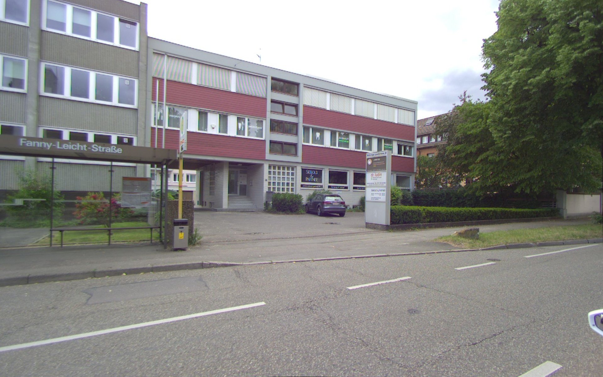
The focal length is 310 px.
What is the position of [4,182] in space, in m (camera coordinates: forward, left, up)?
(15.14, 14.66, 0.41)

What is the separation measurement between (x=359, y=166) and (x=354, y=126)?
135 inches

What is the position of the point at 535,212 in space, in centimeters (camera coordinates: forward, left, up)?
(1982, -1483, -133)

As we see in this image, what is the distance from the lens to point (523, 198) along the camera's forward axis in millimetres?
22381

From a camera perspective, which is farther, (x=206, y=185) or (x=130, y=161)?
(x=206, y=185)

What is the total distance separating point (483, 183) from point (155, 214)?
22.3 meters

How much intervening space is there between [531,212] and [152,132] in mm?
24627

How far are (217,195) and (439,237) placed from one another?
1721 centimetres

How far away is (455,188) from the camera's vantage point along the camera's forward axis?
81.3 ft

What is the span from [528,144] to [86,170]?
27.1 meters

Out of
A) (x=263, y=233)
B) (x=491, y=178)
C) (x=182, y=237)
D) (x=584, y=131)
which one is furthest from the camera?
(x=491, y=178)

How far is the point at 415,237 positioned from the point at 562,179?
1989 cm

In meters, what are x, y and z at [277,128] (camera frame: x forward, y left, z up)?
(27.52, 2.36, 5.31)

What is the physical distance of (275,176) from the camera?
23.9 meters

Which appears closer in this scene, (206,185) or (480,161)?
(480,161)

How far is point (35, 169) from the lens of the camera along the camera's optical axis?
15752 mm

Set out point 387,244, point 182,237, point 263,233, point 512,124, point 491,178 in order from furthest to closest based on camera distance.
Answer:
point 491,178 → point 512,124 → point 263,233 → point 387,244 → point 182,237

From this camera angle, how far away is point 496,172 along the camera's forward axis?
21420mm

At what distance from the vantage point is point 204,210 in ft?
74.0

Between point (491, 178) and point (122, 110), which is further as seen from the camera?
point (491, 178)

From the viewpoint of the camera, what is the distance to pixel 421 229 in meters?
13.1

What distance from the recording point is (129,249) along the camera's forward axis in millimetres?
8097

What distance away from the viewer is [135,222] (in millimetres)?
15348
